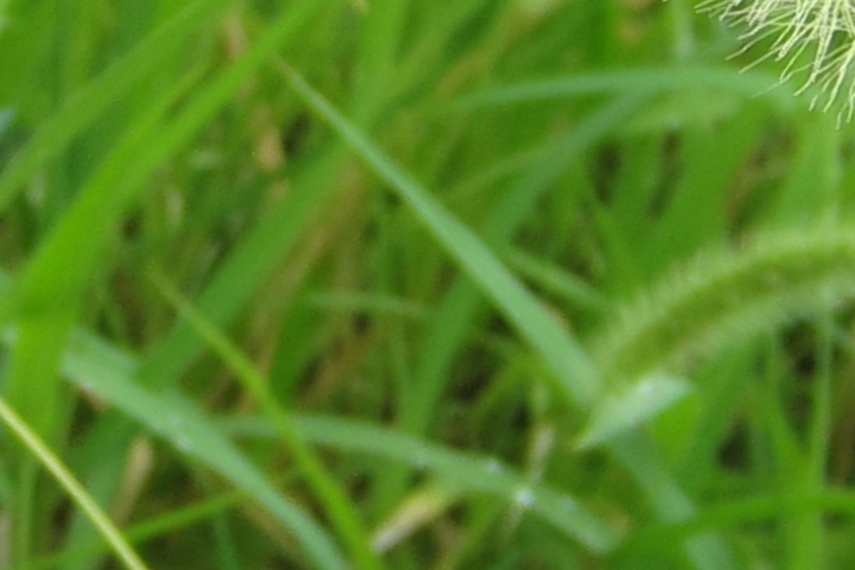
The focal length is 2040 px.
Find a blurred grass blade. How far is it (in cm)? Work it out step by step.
Position in the image: (447, 470)
Endpoints: (226, 418), (618, 532)
Size in the image = √((618 - 226)² + (532 - 418)²) = 408 px
Actual size ≈ 5.5 cm
Depth = focal length · actual size / size in the image = 2040 · 5.5 / 408 = 27.5 cm
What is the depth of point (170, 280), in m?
0.306
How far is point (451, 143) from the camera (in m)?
0.332
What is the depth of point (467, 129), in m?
0.336
